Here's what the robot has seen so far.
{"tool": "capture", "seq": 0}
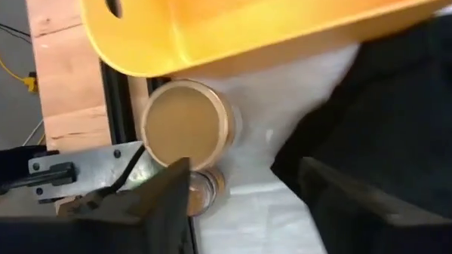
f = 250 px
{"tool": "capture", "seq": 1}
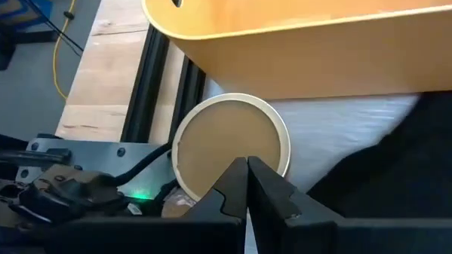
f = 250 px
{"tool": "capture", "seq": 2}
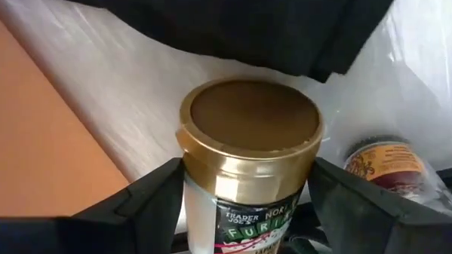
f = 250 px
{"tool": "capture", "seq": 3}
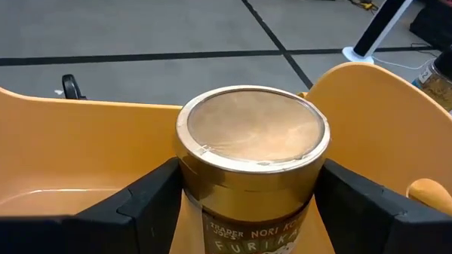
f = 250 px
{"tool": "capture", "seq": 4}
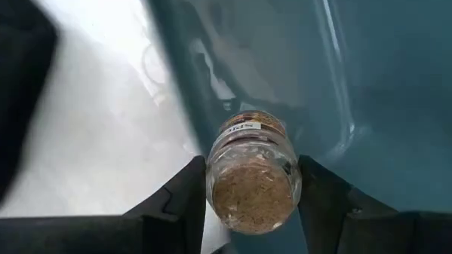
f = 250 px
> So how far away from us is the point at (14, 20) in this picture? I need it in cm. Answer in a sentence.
The point at (14, 20) sits 18.7 cm from the camera.
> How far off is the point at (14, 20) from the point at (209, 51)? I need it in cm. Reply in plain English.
Straight-line distance, the point at (209, 51) to the point at (14, 20): 15.4 cm.
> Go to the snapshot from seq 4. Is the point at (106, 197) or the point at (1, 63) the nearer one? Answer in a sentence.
Comparing the point at (106, 197) with the point at (1, 63), the nearer to the camera is the point at (1, 63).
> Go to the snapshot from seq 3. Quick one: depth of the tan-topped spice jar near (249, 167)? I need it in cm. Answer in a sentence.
Looking through the camera, the tan-topped spice jar near (249, 167) is about 7.8 cm away.
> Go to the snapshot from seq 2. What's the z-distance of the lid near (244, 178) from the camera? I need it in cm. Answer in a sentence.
The z-distance from the camera to the lid near (244, 178) is 8.4 cm.
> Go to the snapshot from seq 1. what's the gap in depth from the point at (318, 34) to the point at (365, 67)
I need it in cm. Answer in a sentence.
Relative to the camera, the point at (365, 67) is deeper than the point at (318, 34) by 3.4 cm.
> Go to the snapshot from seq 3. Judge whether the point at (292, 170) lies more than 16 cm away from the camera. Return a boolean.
false
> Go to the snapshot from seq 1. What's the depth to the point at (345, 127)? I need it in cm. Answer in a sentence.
The estimated depth of the point at (345, 127) from the camera is 21.7 cm.
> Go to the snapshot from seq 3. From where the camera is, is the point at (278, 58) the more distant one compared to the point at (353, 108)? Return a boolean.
true
